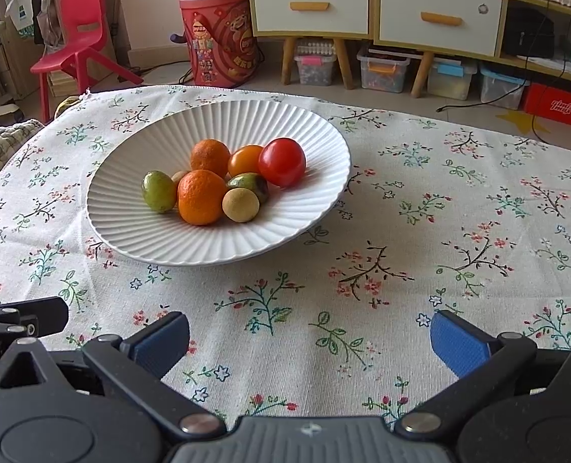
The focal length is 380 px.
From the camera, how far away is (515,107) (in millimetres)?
1040

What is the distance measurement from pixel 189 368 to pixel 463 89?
1209 mm

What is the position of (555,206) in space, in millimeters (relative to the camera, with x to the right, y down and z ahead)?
(253, -24, 287)

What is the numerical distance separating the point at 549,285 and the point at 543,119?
111.3 cm

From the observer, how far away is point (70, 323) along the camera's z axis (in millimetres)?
232

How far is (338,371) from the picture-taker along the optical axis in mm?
202

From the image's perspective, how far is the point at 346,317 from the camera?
0.227m

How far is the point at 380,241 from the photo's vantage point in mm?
273

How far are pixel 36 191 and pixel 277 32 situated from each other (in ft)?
3.215

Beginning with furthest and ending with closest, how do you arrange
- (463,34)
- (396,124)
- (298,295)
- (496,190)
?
(463,34)
(396,124)
(496,190)
(298,295)

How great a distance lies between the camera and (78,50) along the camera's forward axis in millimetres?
1112

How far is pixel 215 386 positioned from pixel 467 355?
0.149 m

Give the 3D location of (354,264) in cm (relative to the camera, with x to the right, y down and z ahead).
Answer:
(4.8, 2.3, 25.6)

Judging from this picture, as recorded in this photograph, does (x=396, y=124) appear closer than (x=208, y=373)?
No

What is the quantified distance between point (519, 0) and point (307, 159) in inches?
41.72

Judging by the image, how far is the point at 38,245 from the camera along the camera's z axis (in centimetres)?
29.1

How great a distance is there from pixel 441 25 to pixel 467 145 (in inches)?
31.17

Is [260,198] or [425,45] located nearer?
[260,198]

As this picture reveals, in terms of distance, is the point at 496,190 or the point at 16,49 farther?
the point at 16,49

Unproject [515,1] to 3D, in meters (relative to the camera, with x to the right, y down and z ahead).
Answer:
(0.681, -0.700, 0.814)

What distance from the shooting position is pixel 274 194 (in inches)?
11.53

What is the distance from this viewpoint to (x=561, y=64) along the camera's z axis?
84.8 centimetres

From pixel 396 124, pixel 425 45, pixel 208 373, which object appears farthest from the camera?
pixel 425 45
